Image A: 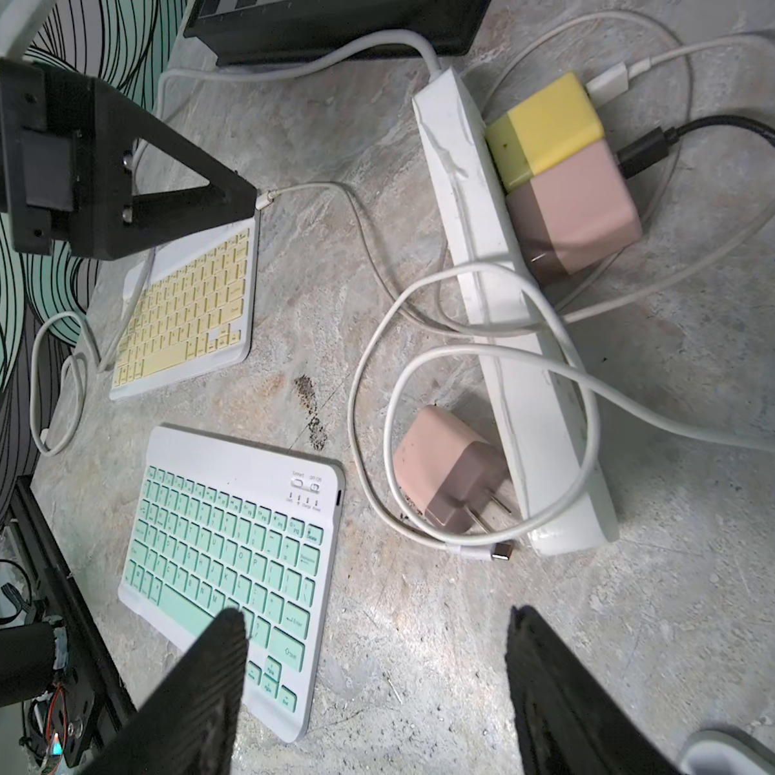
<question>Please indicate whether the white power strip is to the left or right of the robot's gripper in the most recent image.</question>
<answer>right</answer>
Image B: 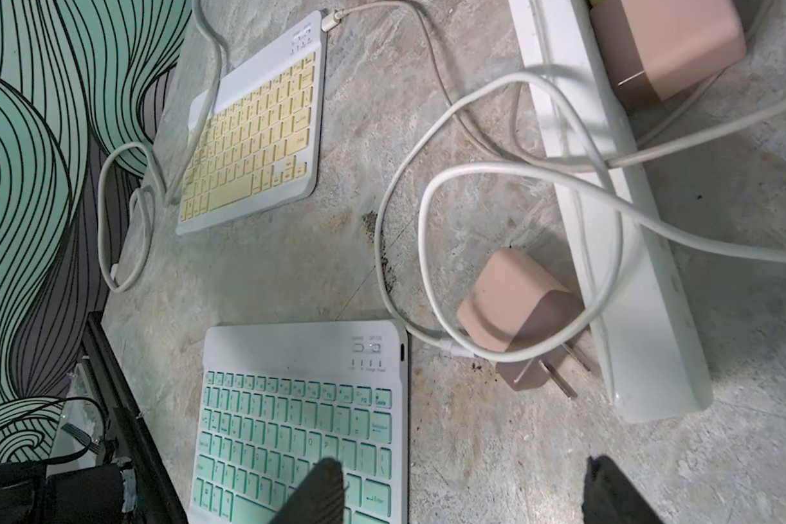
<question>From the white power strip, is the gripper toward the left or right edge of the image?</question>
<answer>left</answer>
